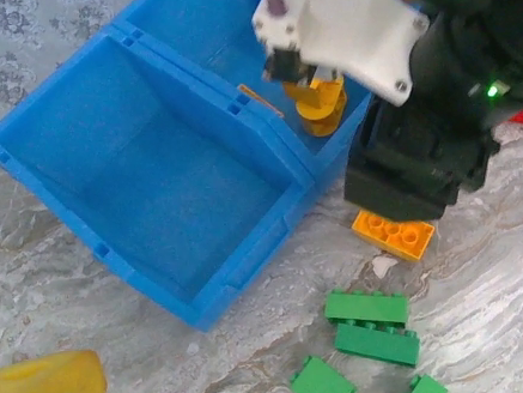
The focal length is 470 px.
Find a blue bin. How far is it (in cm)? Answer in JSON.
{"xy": [175, 182], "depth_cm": 47.7}
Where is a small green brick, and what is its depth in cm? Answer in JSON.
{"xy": [390, 346], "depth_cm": 35.3}
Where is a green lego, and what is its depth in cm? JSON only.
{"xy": [324, 390], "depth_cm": 34.7}
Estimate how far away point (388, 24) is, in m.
0.222
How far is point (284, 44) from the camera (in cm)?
21.3
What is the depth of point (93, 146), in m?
0.472
